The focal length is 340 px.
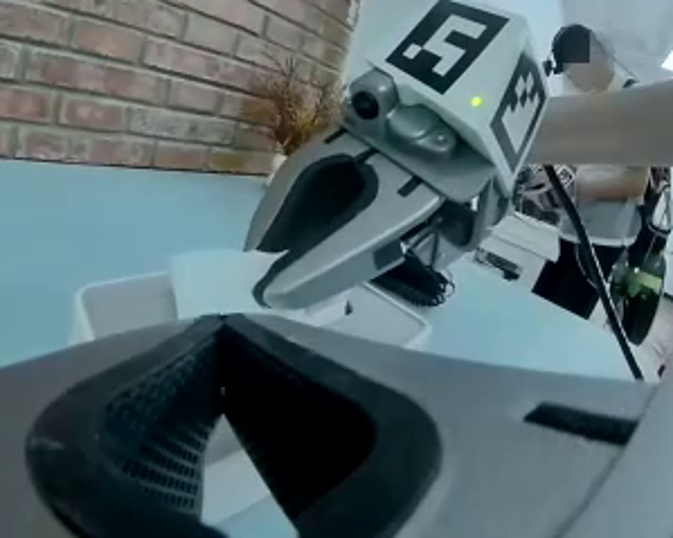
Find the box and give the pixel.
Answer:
[124,305]

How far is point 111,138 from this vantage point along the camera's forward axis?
0.435 meters

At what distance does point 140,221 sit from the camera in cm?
35.7

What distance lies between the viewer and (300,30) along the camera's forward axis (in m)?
0.629

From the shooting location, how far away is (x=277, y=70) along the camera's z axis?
0.640m

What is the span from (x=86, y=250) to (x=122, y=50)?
0.346 meters

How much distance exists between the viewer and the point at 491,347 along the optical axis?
0.420 meters

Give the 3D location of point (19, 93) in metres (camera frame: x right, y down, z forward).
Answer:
(-0.426, -0.216, 0.283)

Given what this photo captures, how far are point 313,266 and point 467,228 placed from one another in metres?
0.093

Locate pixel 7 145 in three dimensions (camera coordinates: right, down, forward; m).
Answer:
(-0.457, -0.145, 0.309)

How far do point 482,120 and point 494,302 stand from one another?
450 millimetres

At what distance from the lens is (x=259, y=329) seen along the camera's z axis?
11.0 centimetres

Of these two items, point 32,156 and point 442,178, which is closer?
point 442,178

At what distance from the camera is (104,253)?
0.905 feet

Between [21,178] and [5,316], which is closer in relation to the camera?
[5,316]

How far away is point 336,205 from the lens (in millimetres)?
230

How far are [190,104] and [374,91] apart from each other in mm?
482

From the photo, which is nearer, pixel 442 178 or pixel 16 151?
pixel 442 178
